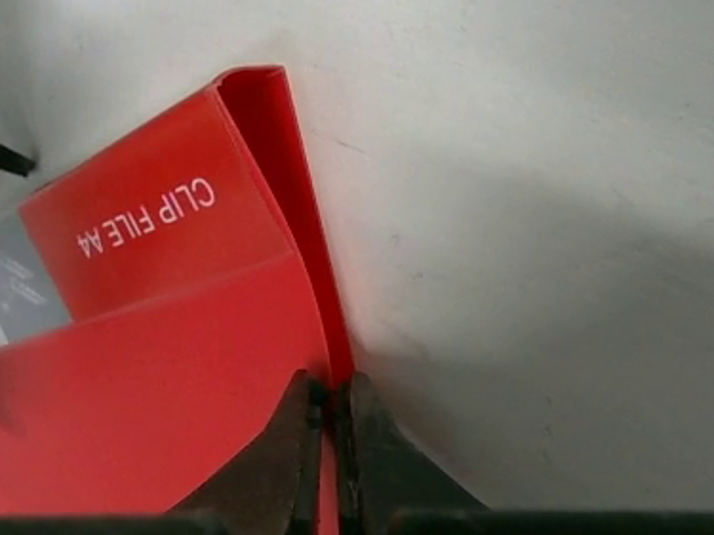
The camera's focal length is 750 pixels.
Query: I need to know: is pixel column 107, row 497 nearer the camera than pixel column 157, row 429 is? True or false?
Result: false
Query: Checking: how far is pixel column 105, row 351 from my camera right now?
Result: I'd say 19.8 cm.
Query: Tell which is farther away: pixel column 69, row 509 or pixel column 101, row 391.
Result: Pixel column 69, row 509, it's more distant.
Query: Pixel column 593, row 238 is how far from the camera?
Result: Pixel column 593, row 238 sits about 11.7 cm away.
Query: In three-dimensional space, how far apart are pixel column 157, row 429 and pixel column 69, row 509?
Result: Around 7.7 cm.
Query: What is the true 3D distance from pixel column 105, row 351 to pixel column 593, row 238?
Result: Close to 13.5 cm.
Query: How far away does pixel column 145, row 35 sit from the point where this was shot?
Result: Around 17.6 cm.
